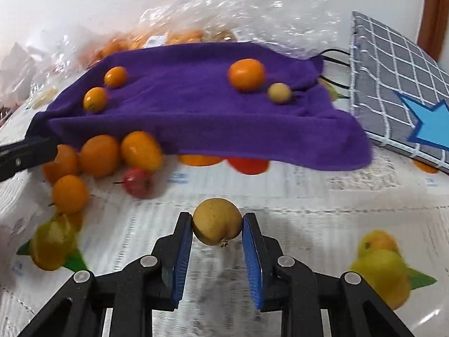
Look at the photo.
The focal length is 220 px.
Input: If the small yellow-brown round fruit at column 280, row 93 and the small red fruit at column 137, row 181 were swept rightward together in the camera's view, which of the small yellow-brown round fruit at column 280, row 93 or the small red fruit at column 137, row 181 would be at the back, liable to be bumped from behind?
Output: The small red fruit
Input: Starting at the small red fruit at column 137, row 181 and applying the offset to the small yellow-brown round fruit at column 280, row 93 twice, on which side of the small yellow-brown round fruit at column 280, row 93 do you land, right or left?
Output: Right
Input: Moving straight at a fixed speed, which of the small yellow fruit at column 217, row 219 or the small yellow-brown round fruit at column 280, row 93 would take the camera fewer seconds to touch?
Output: The small yellow fruit
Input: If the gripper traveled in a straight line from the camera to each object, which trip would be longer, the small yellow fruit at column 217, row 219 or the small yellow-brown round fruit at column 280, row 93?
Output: The small yellow-brown round fruit
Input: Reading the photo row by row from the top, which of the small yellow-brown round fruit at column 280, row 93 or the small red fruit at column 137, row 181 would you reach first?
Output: The small yellow-brown round fruit
